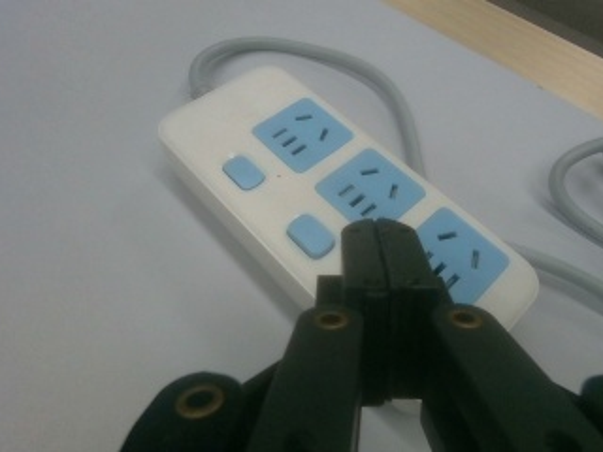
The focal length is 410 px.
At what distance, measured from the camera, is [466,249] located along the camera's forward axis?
152 millimetres

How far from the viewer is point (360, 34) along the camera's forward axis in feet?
0.883

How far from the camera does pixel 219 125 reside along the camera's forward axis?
0.189 metres

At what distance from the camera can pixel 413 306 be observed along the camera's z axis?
8.0cm

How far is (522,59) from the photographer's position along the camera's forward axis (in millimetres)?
276

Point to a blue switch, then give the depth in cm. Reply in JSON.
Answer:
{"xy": [309, 234], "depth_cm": 15.7}

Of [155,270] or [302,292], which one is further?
[155,270]

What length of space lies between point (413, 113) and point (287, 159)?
96 millimetres

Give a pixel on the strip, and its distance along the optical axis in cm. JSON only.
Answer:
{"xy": [251, 121], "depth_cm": 18.9}

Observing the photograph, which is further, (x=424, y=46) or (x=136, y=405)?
(x=424, y=46)

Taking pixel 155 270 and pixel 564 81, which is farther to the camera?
pixel 564 81

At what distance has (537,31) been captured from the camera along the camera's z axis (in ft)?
0.984

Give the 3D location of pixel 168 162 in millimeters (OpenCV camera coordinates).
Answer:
(-67, -32, 215)

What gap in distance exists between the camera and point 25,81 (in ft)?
0.814

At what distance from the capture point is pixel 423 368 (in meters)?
0.077

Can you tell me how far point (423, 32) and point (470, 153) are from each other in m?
0.107

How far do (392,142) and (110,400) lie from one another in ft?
0.575

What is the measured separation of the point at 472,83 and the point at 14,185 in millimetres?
255

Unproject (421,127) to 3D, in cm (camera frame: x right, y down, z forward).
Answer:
(6.8, -5.6, 22.5)
